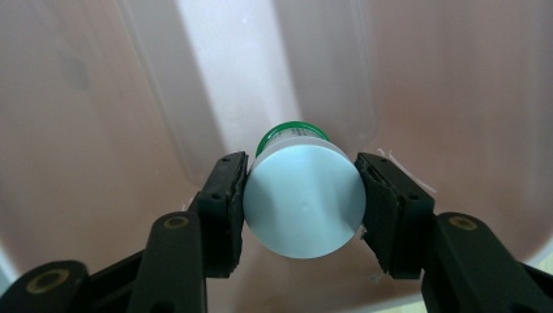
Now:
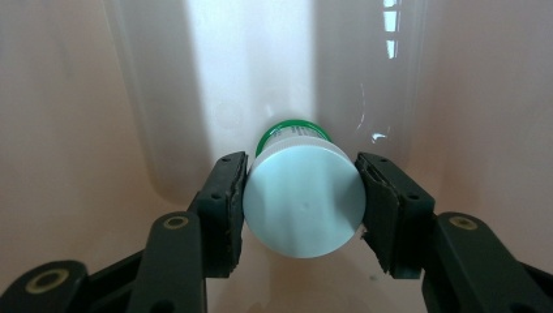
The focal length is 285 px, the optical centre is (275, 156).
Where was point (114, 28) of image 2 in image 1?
[142, 59]
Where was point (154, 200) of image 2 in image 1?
[185, 184]
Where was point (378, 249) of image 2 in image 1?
on the gripper
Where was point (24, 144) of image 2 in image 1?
[87, 155]
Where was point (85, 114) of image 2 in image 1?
[128, 125]
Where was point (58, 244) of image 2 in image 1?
[117, 233]
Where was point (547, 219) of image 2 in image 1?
[512, 154]
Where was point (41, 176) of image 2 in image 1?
[101, 178]
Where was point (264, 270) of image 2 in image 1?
hidden
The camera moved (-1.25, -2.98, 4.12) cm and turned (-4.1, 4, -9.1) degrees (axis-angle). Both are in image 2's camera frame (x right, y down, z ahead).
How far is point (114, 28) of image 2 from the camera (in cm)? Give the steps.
Same point in image 1: (142, 59)
Lens distortion: small
Corrected for the turn = (142, 59) rotated by (4.1, -4, 9.1) degrees = (133, 9)
Shift in x = 133 − 114 = 19 px
Pixels from centre = 133 − 275 = -142 px
Depth = (focal length × move right − pixels from centre × move ahead) / shift = (285 × (-1.25) − (-142) × 4.12) / 19 = (-356.25 − (-585.04)) / 19 = 228.79 / 19 = 12.0 cm
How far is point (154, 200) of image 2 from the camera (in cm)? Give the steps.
Same point in image 1: (185, 184)
Lens distortion: small
Corrected for the turn = (185, 184) rotated by (4.1, -4, 9.1) degrees = (161, 148)
Shift in y = 148 − 200 = -52 px
Pixels from centre = 148 − 156 = -8 px
Depth = (focal length × move down − pixels from centre × move ahead) / shift = (285 × (-2.98) − (-8) × 4.12) / (-52) = (-849.3 − (-32.96)) / (-52) = -816.34 / (-52) = 15.7 cm
